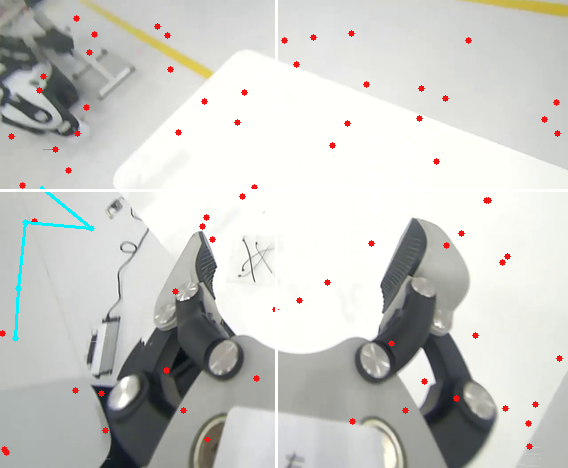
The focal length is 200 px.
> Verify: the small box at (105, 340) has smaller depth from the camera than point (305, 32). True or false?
True
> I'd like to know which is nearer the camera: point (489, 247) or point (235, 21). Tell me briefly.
Pretty sure it's point (489, 247).
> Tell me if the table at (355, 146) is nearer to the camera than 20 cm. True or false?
False
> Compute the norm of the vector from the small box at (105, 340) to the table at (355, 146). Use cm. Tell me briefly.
Roughly 163.0 cm in a straight line.
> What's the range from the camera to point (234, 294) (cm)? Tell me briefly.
That's 40.2 cm.
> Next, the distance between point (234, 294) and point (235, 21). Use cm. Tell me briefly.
Roughly 254.4 cm in a straight line.
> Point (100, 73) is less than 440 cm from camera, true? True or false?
True
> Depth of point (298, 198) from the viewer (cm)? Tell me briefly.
The camera is 43.6 cm from point (298, 198).
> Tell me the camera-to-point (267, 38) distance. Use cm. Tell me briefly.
The depth is 171.6 cm.
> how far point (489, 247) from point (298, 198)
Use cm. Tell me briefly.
It's about 34.7 cm.
